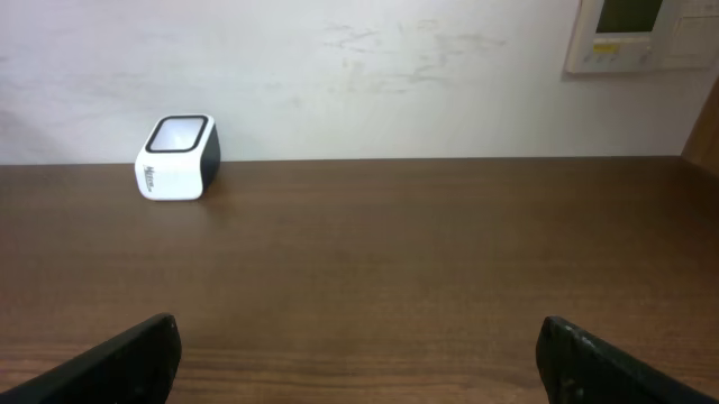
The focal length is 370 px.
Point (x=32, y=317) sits 13 inches from the camera.
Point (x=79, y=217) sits 19 inches from the camera.
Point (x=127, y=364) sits 3 inches from the camera.
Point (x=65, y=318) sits 13 inches from the camera.
